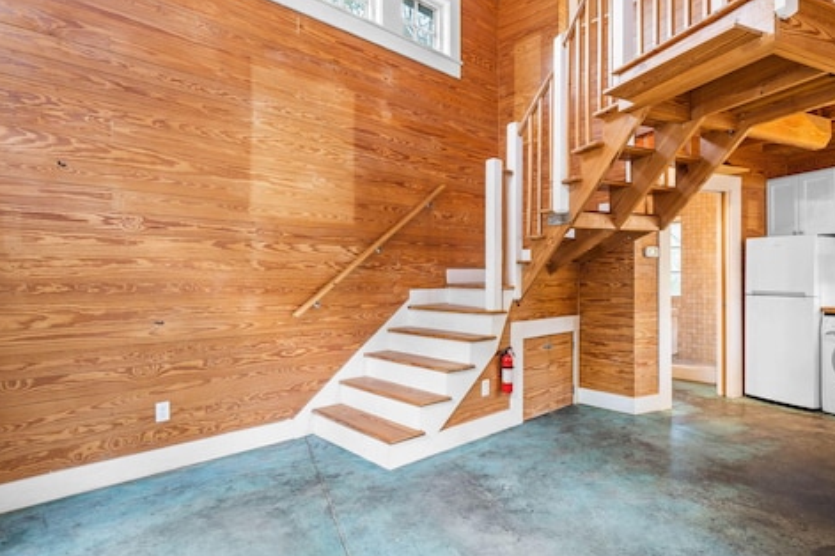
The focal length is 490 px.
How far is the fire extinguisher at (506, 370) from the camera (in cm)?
369.7
